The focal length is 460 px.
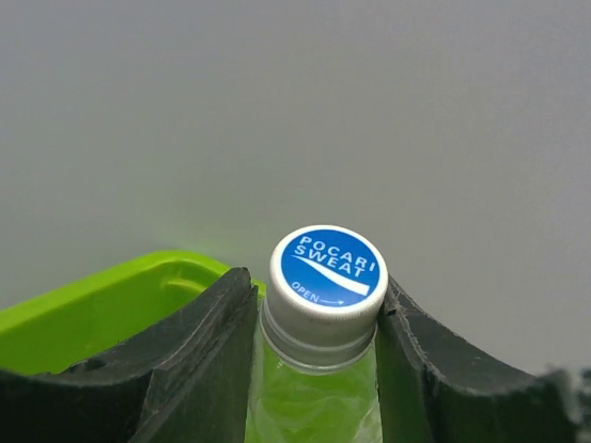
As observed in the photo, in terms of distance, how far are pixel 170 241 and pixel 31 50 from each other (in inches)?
7.57

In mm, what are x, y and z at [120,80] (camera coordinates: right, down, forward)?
(-143, -116, 391)

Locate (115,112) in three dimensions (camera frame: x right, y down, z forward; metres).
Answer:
(-0.150, -0.092, 0.401)

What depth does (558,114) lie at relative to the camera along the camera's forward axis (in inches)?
14.52

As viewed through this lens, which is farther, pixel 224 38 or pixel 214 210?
pixel 214 210

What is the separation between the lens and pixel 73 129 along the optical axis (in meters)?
0.41

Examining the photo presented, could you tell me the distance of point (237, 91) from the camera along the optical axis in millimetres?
382

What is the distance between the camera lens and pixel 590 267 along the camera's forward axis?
418 millimetres

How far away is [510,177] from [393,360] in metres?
0.37

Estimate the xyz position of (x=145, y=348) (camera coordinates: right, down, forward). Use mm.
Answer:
(-28, 24, 88)

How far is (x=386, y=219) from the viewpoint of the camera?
41.8 centimetres

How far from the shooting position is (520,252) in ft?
1.38

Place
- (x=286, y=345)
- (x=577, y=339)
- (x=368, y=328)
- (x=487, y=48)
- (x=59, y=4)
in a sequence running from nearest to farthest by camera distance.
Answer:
(x=286, y=345) → (x=368, y=328) → (x=487, y=48) → (x=59, y=4) → (x=577, y=339)

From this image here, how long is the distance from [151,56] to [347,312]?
340 mm

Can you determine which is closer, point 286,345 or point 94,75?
point 286,345

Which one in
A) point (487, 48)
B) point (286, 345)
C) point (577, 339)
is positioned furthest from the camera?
point (577, 339)

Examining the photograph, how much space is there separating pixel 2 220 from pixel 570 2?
51.0 centimetres

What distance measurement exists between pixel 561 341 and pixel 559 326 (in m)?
0.02

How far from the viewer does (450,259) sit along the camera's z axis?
17.01 inches

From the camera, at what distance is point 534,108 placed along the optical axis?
36.8 centimetres

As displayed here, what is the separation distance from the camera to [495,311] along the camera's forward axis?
44.4 centimetres

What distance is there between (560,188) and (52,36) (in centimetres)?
44.7
